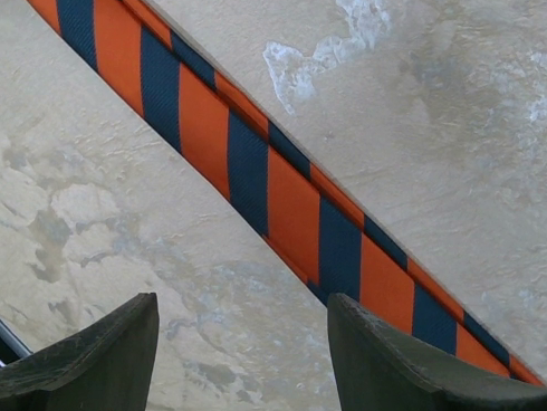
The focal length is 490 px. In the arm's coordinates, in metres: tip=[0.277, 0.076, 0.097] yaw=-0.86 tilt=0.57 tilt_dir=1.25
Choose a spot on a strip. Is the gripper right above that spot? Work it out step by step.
Strip: pixel (149, 64)
Where the gripper would land: (297, 214)
Error right in the image ≈ -0.071 m
Error up in the image ≈ 0.068 m
Image right, in the arm's axes = (cos(yaw), sin(yaw)) = (cos(-0.86), sin(-0.86)) = (0.652, -0.758)
Image up, in the arm's axes = (-sin(yaw), cos(yaw)) = (0.758, 0.652)
Move = error right × image right + error up × image up = -0.071 × (0.652, -0.758) + 0.068 × (0.758, 0.652) = (0.005, 0.098) m
New position = tip + move = (0.277, 0.076) + (0.005, 0.098) = (0.282, 0.174) m
Distance to move = √(0.005² + 0.098²) = 0.098 m
Lined up (within 0.02 m)? 0.098 ≥ 0.02, so no
